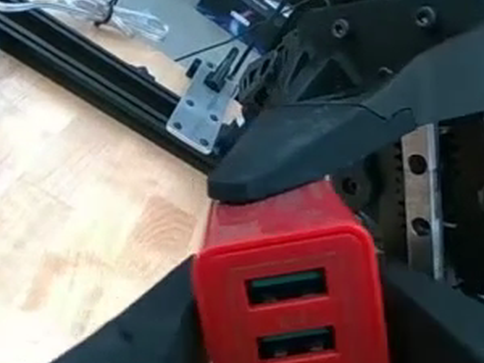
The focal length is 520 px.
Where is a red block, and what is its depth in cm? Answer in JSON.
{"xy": [287, 294], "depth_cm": 8.1}
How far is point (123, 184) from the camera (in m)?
0.44
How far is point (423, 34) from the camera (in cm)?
13.2
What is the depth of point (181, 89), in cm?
58.9
